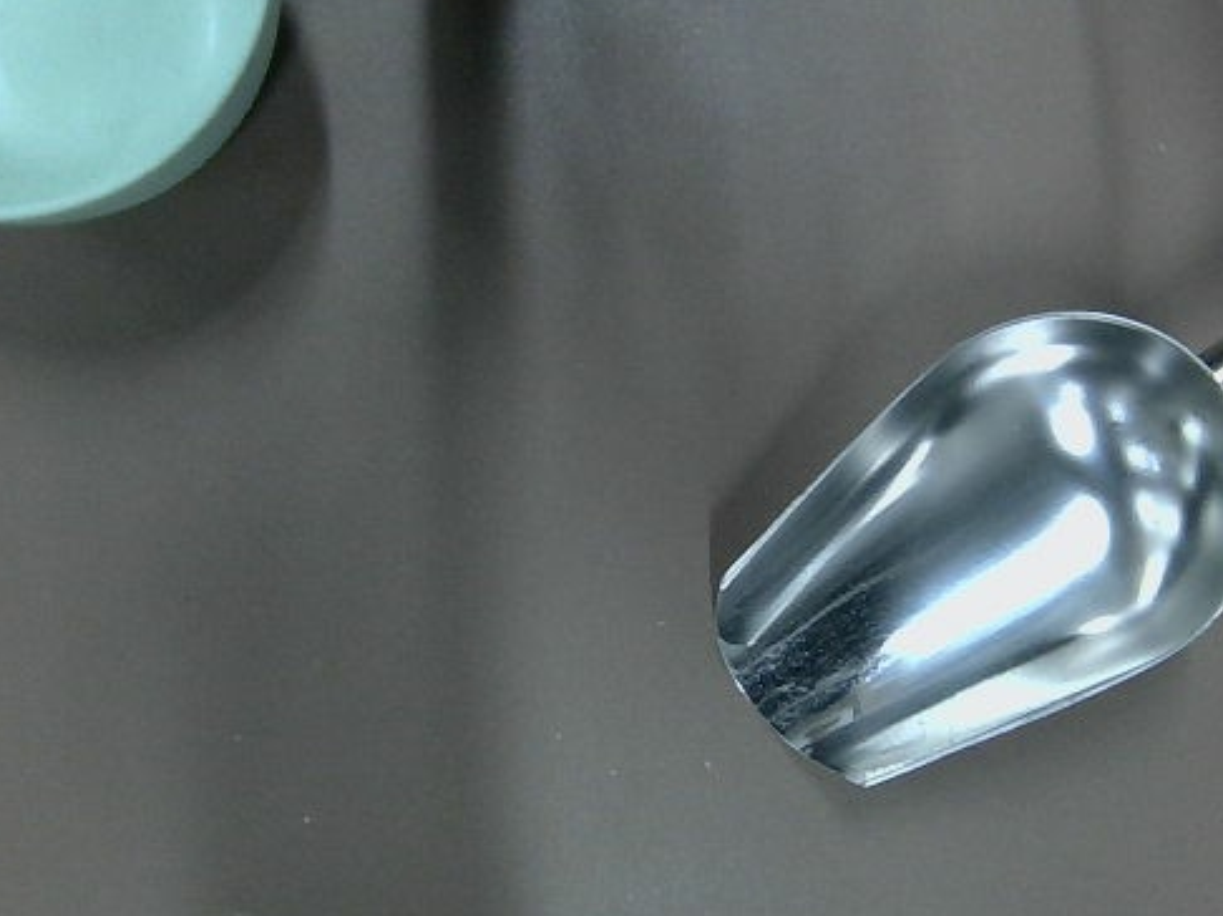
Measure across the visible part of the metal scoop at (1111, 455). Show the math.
True span ≈ 9.2 cm
Edge pixels: (1051, 313), (1190, 639)
Span in pixels = √((1190 - 1051)² + (639 - 313)²) = 354 px
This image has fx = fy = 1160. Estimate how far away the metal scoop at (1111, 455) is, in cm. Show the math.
Distance from the camera = focal length · true span / span in pixels = 1160 · 9.2 / 354 = 30.1 cm
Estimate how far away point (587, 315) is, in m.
0.338
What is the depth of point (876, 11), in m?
0.344
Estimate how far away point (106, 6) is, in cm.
32.9
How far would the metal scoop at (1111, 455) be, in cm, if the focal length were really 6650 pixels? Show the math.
Distance from the camera = focal length · true span / span in pixels = 6650 · 9.2 / 354 = 172.8 cm
